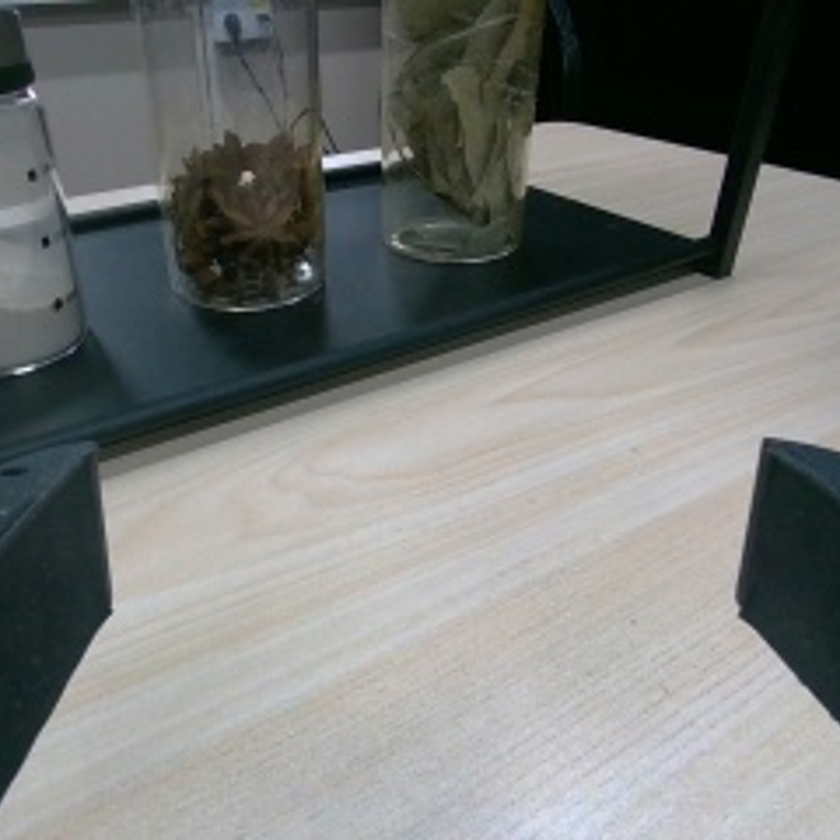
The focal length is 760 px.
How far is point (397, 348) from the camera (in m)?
0.264
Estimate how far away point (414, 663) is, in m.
0.162
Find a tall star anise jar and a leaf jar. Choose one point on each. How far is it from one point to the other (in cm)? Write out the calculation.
Tall star anise jar: at (232, 47), depth ≈ 24.8 cm
Leaf jar: at (460, 43), depth ≈ 28.8 cm
Gap in the image plane ≈ 8.3 cm
Depth gap = 28.8 - 24.8 = 4.0 cm
Distance = √(gap in the image plane² + depth gap²) = √(8.3² + 4.0²) = 9.2 cm
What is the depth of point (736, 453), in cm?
22.8
